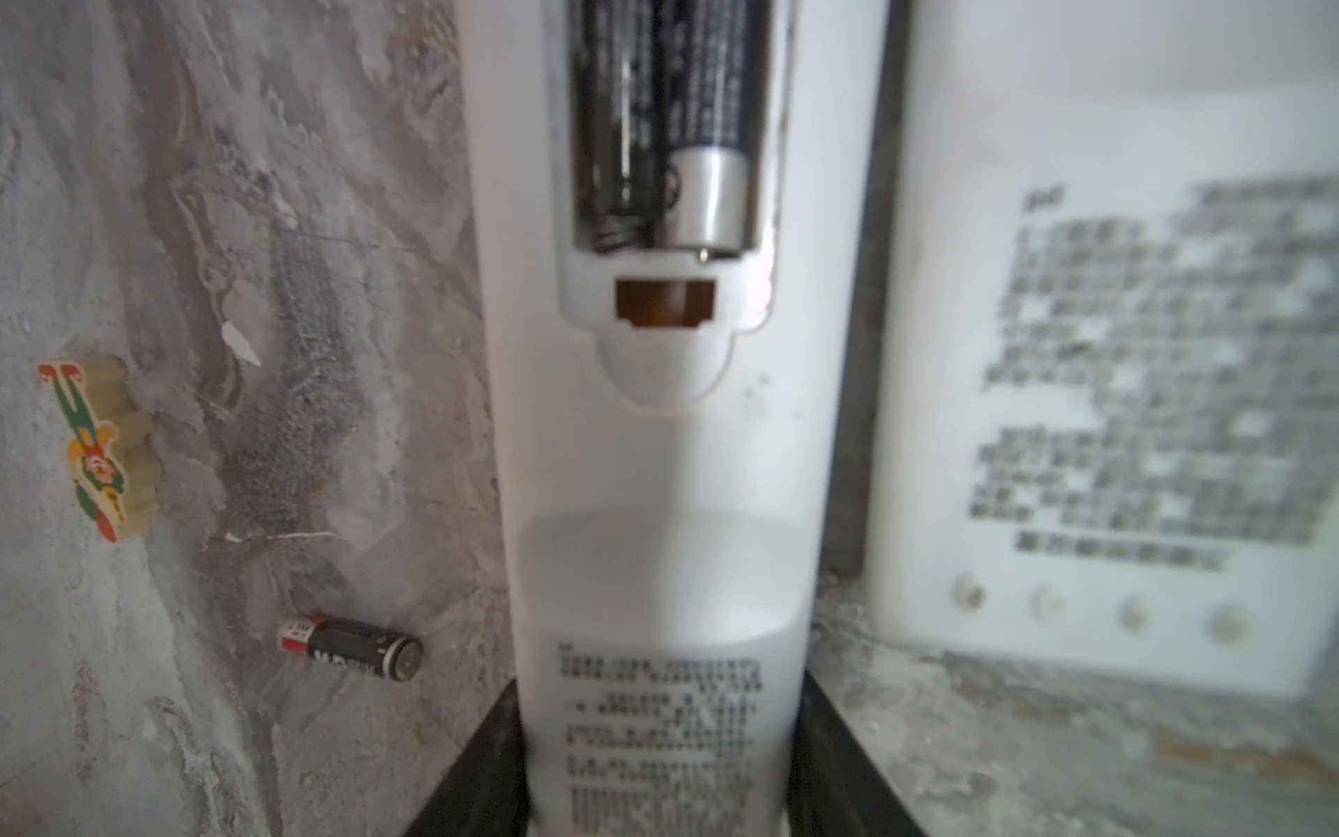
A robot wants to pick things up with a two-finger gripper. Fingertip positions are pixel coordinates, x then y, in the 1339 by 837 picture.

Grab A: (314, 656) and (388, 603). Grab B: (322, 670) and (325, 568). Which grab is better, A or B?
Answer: B

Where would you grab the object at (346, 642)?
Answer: [[349, 587], [366, 679]]

